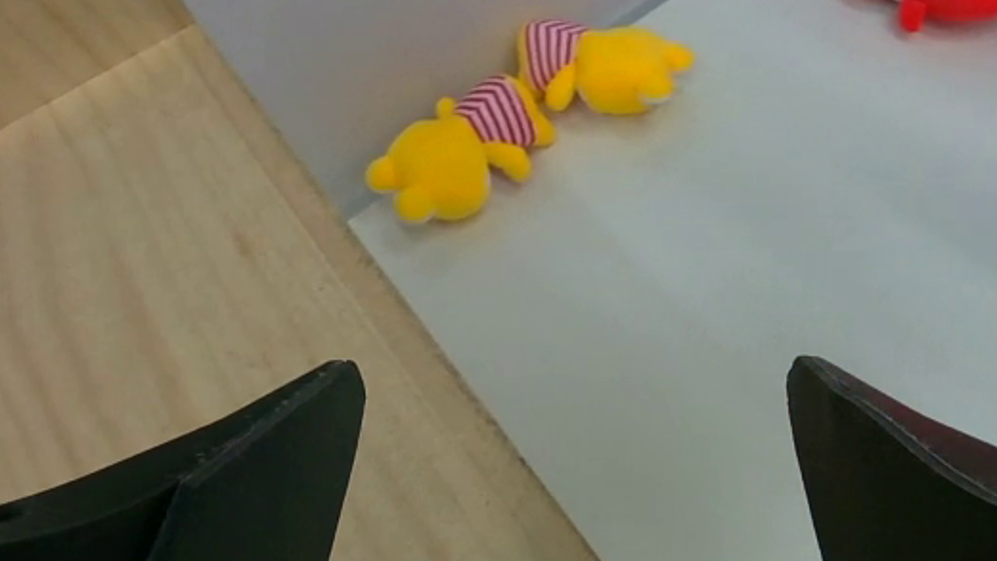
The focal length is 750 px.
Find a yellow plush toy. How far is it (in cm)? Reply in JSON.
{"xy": [622, 69], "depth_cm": 79.1}
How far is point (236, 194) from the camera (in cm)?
29.4
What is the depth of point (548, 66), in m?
0.820
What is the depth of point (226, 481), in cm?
9.5
